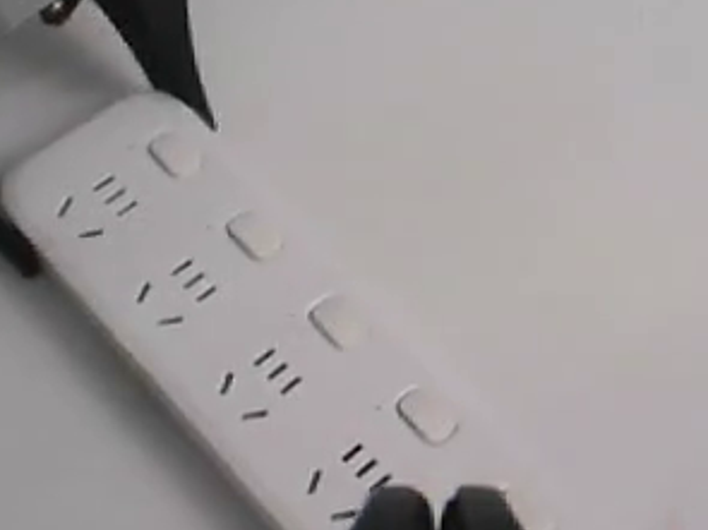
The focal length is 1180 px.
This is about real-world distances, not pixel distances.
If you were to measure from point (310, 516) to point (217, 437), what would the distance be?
38 millimetres

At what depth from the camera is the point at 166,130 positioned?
0.413 meters

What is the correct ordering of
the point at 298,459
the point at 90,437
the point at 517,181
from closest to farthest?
the point at 298,459 → the point at 90,437 → the point at 517,181

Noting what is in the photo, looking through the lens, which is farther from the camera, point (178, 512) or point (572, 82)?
point (572, 82)

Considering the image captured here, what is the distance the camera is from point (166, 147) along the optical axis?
0.410 metres

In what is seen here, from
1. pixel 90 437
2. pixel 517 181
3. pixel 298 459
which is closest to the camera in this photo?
pixel 298 459

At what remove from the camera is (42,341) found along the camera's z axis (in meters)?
0.403

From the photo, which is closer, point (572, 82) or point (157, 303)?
point (157, 303)

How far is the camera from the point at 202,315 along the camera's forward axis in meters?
0.378

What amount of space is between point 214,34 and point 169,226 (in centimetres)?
10.5

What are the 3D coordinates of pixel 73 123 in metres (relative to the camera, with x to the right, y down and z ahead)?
(-0.103, -0.052, 0.447)

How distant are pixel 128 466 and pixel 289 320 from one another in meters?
0.070

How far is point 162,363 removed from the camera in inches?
14.61

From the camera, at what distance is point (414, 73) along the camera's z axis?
0.457 metres

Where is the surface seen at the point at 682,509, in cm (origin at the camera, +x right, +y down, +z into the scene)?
(10.6, 7.9, 37.4)

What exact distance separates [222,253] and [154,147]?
4.8cm

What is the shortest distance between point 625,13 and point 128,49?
0.195 metres

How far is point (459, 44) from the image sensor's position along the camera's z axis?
1.522ft

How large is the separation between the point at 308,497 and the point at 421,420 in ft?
0.140

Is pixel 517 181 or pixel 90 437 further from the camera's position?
pixel 517 181

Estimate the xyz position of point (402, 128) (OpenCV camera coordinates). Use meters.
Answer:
(0.018, -0.051, 0.445)

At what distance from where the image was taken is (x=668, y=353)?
0.400m

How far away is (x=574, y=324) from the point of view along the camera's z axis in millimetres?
406
